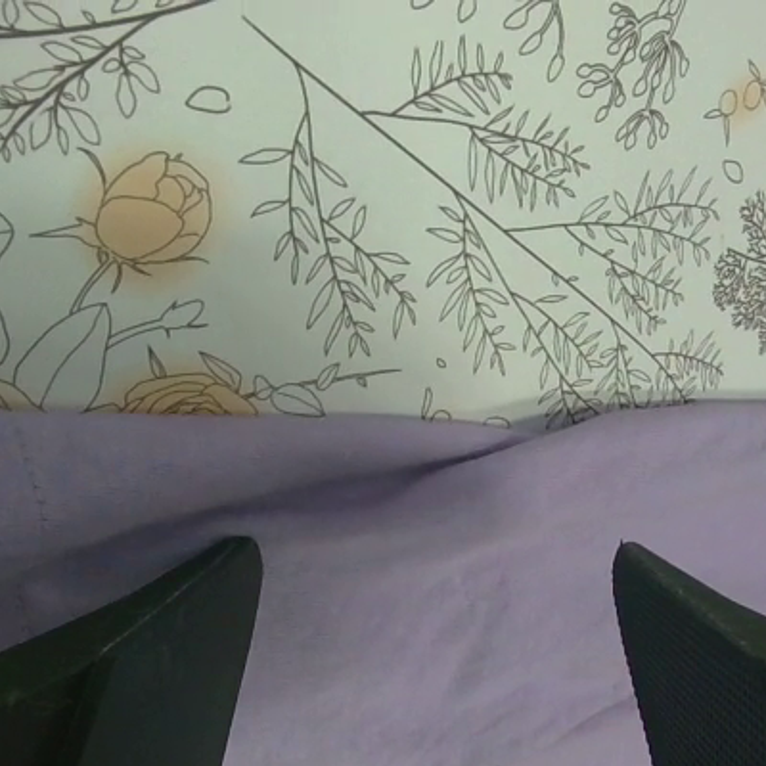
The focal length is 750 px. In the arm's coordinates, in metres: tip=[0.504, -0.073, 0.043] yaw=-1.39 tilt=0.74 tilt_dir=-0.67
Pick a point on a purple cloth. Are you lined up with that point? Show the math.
Purple cloth: pixel (452, 630)
Going straight down, the gripper lands at: (376, 515)
Gap right in the picture ≈ 0.021 m
Gap up in the picture ≈ -0.037 m
Picture right, in the arm's axes = (cos(yaw), sin(yaw)) = (cos(-1.39), sin(-1.39)) = (0.180, -0.984)
Picture up, in the arm's axes = (-sin(yaw), cos(yaw)) = (0.984, 0.180)
Move = gap right * picture right + gap up * picture up = 0.021 * (0.180, -0.984) + (-0.037) * (0.984, 0.180) = (-0.033, -0.027) m
New position = tip + move = (0.504, -0.073) + (-0.033, -0.027) = (0.471, -0.100) m
Length of the move = sqrt((-0.033)^2 + (-0.027)^2) = 0.043 m
Lined up (within 0.02 m)? 0.043 >= 0.02, so no
